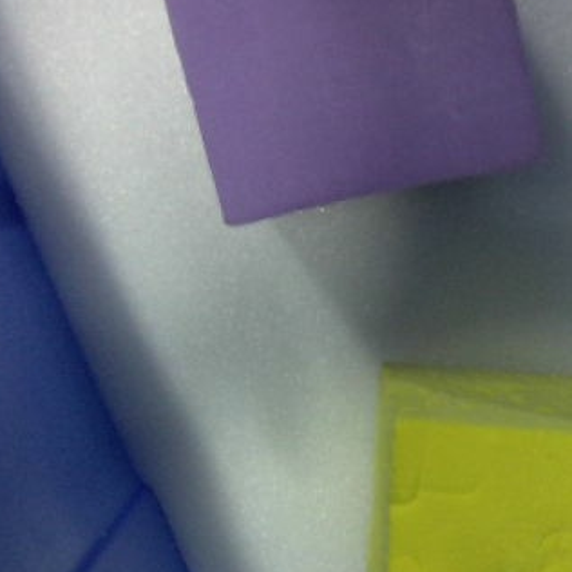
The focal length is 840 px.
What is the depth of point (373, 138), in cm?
14.3
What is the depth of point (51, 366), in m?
0.189
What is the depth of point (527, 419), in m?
0.164
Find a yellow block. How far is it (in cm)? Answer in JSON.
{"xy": [531, 545], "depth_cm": 15.9}
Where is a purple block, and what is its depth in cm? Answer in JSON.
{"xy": [343, 49], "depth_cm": 14.0}
